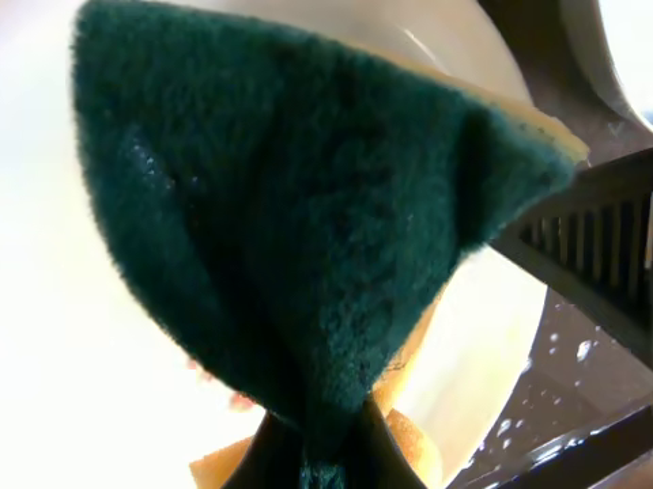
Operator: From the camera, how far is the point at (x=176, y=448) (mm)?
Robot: Approximately 130 mm.
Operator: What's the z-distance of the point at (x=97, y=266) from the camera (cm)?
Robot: The depth is 11.2 cm.
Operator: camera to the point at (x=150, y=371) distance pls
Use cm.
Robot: I'd say 12.3 cm.
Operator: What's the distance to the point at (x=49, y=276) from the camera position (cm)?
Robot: The depth is 10.8 cm.
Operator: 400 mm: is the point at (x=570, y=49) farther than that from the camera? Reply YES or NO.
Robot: NO
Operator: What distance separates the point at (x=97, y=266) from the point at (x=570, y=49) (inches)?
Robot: About 6.9 in.
